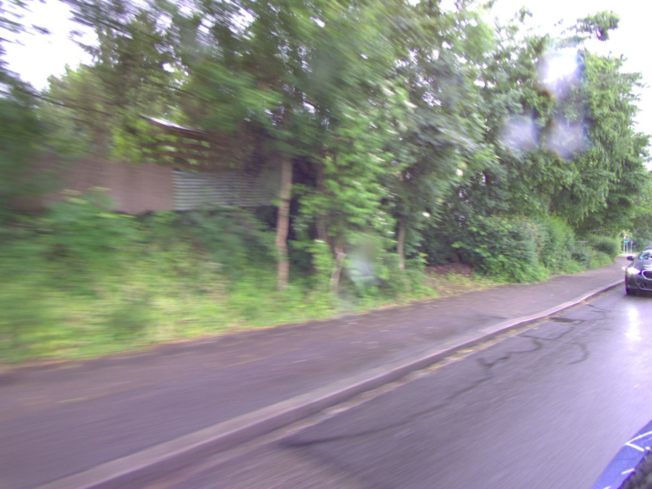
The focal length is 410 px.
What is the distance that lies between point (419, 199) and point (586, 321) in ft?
13.3

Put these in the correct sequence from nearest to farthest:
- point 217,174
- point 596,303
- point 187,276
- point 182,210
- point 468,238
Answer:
point 187,276, point 182,210, point 217,174, point 596,303, point 468,238

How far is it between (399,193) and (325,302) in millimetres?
3299

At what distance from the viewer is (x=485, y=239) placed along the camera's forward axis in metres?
13.8

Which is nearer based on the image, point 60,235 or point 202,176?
point 60,235

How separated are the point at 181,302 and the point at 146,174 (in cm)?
340

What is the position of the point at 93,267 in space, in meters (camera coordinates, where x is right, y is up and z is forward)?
(-3.27, -0.31, 5.66)

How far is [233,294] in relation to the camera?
7023 mm

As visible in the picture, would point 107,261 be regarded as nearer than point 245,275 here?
Yes

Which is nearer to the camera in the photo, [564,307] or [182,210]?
[182,210]

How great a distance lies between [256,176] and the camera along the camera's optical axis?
9031 mm

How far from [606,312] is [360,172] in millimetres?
6343

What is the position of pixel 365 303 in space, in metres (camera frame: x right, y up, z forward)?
(0.76, -1.11, 8.08)

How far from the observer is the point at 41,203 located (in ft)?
23.1

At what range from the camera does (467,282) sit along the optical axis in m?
12.7

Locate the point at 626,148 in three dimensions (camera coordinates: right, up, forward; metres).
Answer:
(13.79, 4.23, 19.37)

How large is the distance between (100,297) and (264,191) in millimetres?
5050

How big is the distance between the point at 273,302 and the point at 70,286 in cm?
307

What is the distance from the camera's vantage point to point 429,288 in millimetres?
10141

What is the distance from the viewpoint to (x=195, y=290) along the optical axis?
7116 millimetres

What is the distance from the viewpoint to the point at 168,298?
648 centimetres

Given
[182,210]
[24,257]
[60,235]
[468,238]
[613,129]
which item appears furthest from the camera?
[613,129]

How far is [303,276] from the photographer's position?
927 cm
